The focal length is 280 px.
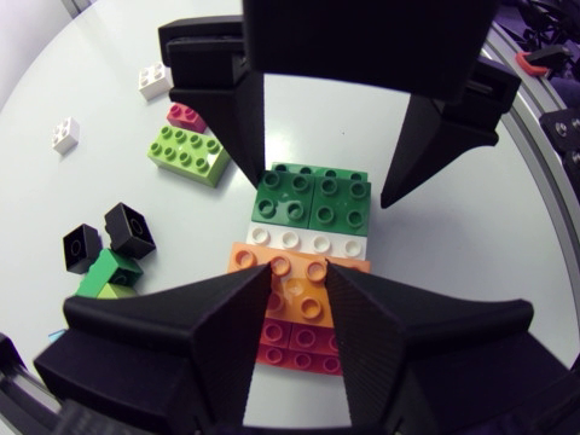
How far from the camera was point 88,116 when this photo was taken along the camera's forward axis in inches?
9.86

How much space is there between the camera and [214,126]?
0.115 metres

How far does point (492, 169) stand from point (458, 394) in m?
0.216

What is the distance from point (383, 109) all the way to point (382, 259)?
124 mm

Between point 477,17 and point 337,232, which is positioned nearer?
point 477,17

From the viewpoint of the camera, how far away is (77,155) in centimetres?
23.2

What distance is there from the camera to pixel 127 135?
0.750 feet

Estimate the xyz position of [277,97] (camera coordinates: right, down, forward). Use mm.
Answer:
(-11, -103, 221)

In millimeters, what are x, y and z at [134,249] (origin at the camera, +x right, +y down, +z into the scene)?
(-110, 24, 173)

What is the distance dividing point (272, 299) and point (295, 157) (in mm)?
113

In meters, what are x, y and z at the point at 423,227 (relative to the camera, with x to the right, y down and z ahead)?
(0.092, 0.008, 0.174)

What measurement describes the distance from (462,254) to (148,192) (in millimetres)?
245

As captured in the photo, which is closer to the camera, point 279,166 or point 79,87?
point 279,166

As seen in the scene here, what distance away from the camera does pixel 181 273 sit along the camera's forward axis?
181mm

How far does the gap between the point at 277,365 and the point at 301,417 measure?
4.5 centimetres

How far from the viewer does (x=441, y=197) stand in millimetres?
178

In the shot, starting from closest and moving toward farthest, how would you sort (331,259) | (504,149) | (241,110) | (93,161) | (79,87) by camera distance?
(241,110), (331,259), (504,149), (93,161), (79,87)

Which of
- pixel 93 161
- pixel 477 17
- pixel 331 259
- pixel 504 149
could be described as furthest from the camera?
pixel 93 161

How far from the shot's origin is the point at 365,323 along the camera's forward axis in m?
0.065

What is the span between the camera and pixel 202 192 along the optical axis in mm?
199

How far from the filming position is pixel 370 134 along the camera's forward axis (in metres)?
0.200

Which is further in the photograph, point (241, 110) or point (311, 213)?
point (311, 213)

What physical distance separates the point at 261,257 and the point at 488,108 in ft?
0.402
